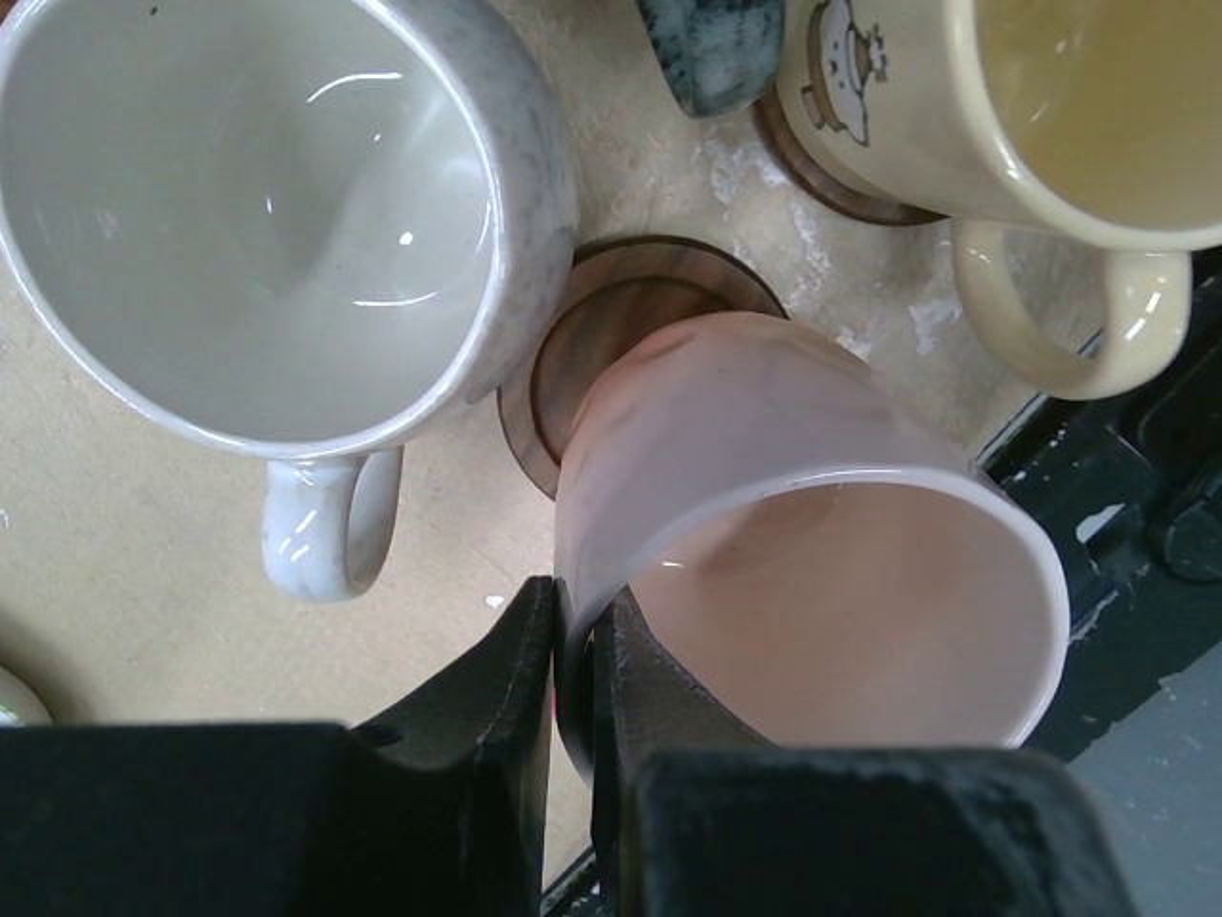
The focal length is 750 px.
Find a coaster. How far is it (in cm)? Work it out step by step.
Position in the image: (638, 285)
Edge pixels: (503, 423), (722, 253)
Size in pixels = sqrt((722 - 503)^2 + (423 - 253)^2) = 277 px
True size ≈ 7.9 cm
Distance from the camera = focal length * true size / size in pixels = 750 * 7.9 / 277 = 21.4 cm
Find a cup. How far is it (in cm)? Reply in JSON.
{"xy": [291, 214], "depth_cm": 18.2}
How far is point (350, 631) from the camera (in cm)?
25.3
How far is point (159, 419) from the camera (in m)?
0.122
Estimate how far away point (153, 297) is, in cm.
13.6
